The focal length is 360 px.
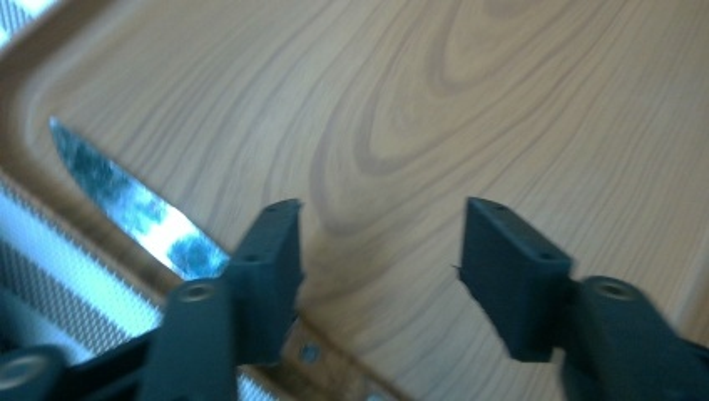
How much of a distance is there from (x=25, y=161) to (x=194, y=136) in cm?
5.6

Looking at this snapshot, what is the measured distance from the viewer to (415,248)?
13.8 cm

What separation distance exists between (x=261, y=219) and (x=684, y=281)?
0.176 metres

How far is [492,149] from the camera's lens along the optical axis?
15.0 centimetres

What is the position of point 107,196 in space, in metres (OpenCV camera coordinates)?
(-0.086, -0.001, 0.127)

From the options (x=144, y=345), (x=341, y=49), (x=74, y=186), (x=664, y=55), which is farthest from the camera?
(x=664, y=55)

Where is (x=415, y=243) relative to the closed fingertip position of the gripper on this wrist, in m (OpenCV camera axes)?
(0.013, 0.010, 0.026)

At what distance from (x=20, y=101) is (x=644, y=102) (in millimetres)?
254

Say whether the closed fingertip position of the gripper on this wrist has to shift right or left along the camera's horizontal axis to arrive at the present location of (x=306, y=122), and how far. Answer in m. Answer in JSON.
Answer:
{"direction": "left", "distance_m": 0.029}

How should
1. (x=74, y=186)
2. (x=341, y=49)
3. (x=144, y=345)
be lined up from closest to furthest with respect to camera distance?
(x=144, y=345) → (x=74, y=186) → (x=341, y=49)

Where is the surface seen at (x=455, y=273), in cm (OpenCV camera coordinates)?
(3.9, 2.8, 13.9)

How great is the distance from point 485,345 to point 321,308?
0.063 m

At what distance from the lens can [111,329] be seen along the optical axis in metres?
0.120

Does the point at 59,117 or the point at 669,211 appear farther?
the point at 669,211

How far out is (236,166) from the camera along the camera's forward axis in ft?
0.441

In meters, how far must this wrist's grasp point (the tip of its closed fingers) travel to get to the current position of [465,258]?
0.026

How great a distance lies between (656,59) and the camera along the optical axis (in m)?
0.169

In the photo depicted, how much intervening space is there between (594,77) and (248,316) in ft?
0.582

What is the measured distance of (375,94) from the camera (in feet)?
0.483

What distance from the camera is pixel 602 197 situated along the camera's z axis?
0.501 ft

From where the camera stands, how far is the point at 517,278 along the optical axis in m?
0.074

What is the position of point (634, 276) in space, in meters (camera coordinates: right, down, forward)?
(0.116, 0.032, 0.148)

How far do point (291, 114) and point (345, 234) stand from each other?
0.051 meters

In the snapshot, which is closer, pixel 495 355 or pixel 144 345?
pixel 144 345

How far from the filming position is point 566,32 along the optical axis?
0.542 ft

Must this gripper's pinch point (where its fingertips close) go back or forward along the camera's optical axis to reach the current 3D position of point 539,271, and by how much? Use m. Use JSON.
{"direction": "back", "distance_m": 0.043}
